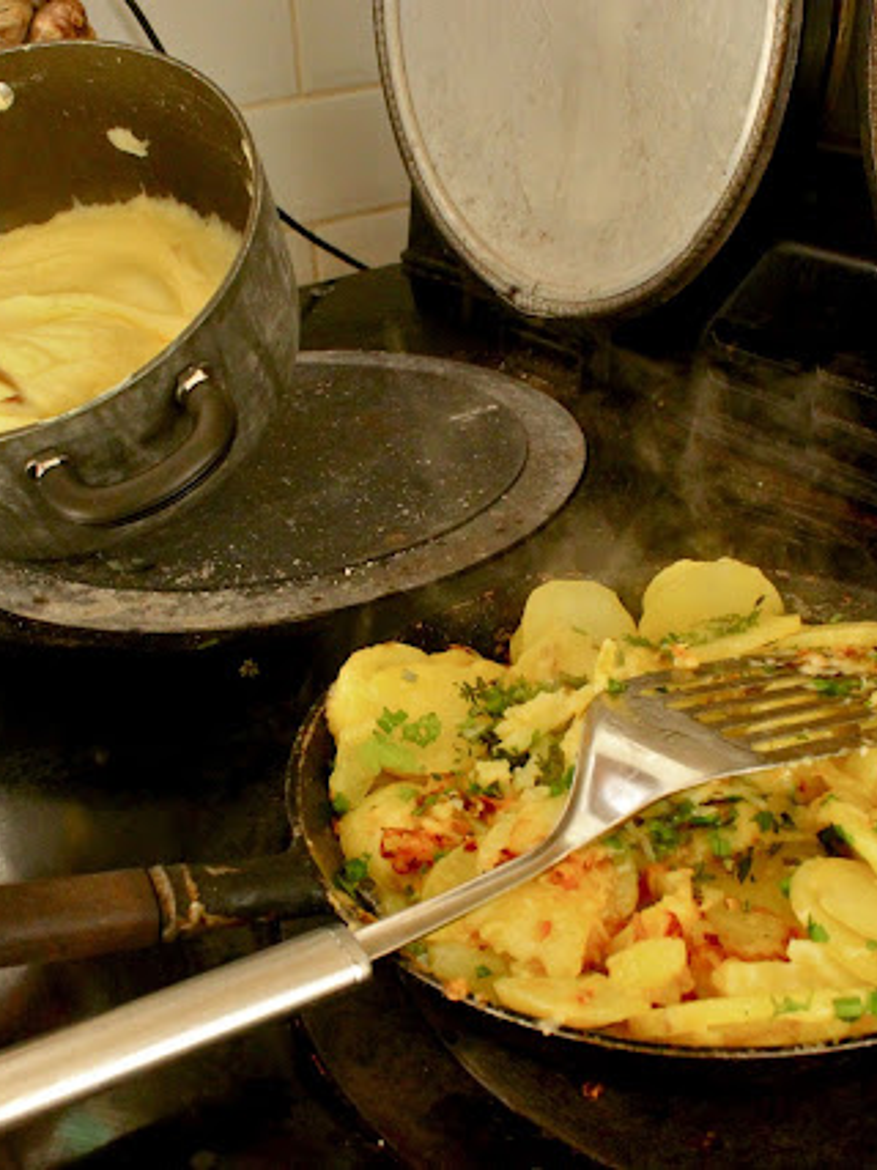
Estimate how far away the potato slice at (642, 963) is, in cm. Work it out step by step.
Edges: (607, 969), (687, 960)
Actual size ≈ 3.8 cm
Size in pixels = √((687 - 607)² + (969 - 960)²) = 81 px
Focal length ≈ 1240 px
Distance from the camera = focal length · actual size / size in pixels = 1240 · 3.8 / 81 = 58.2 cm
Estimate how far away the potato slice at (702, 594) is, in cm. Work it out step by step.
Edges: (637, 628), (780, 594)
Actual size ≈ 9.9 cm
Size in pixels = √((780 - 637)² + (628 - 594)²) = 147 px
Distance from the camera = focal length · actual size / size in pixels = 1240 · 9.9 / 147 = 83.5 cm
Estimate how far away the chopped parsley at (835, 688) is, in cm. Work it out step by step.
Edges: (809, 685), (860, 688)
Actual size ≈ 2.9 cm
Size in pixels = √((860 - 809)² + (688 - 685)²) = 51 px
Distance from the camera = focal length · actual size / size in pixels = 1240 · 2.9 / 51 = 70.5 cm
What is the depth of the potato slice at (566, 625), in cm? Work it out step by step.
Edges: (514, 632), (636, 632)
Actual size ≈ 8.1 cm
Size in pixels = 636 - 514 = 122 px
Distance from the camera = focal length · actual size / size in pixels = 1240 · 8.1 / 122 = 82.3 cm
